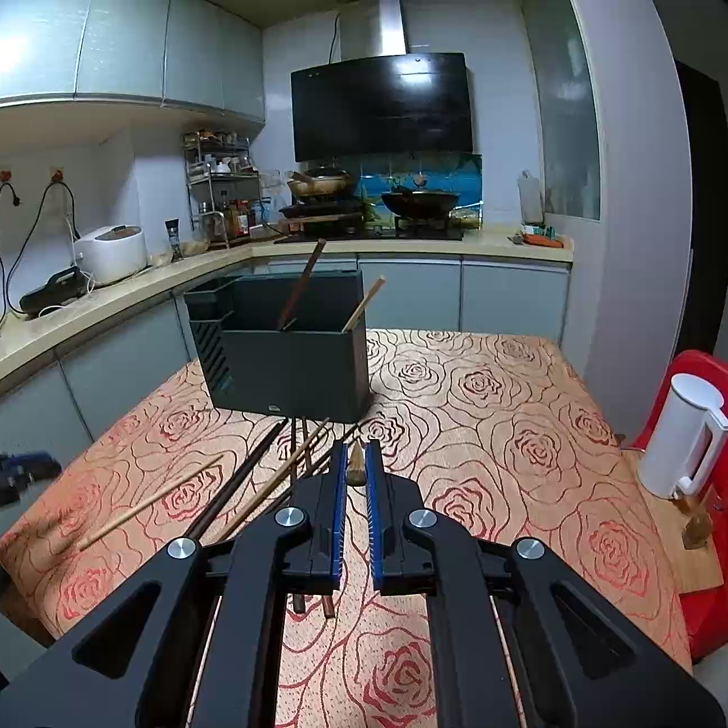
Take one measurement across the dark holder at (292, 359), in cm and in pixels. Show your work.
Real span ≈ 17.4 cm
Edges: (270, 273), (298, 418)
Span in the image = √((298 - 270)² + (418 - 273)²) = 148 px
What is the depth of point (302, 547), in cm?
7.3
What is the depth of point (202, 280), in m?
1.04
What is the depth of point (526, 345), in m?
0.55
